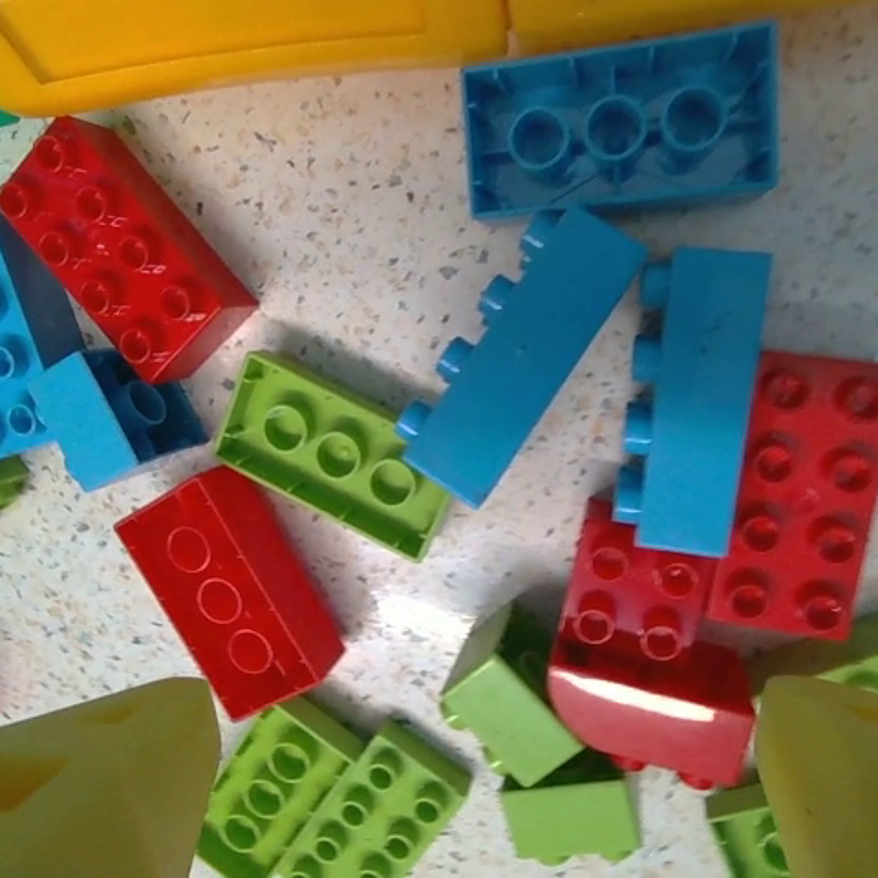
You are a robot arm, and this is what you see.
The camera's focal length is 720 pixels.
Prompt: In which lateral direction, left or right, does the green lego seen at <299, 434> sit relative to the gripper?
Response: left

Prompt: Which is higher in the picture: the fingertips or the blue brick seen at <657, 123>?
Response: the blue brick seen at <657, 123>

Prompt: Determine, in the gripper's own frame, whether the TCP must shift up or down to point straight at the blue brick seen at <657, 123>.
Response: up

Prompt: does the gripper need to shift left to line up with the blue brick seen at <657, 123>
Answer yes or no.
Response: no

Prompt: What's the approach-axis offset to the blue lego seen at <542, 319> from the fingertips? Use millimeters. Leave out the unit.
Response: 77

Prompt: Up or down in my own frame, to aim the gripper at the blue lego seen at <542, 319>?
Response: up

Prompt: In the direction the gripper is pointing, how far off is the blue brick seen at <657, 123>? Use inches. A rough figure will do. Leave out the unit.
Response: 4

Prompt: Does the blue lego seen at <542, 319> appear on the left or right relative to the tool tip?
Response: right

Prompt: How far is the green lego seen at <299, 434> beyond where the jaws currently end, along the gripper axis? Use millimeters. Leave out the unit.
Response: 105

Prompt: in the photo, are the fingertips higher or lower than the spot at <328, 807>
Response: higher

